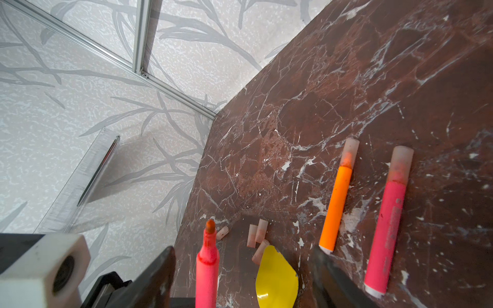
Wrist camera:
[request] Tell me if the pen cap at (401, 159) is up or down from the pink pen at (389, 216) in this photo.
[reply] Up.
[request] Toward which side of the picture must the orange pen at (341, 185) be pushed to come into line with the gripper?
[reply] Left.
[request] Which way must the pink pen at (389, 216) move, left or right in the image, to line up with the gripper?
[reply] Left.
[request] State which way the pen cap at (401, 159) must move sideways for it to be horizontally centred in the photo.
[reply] Left.
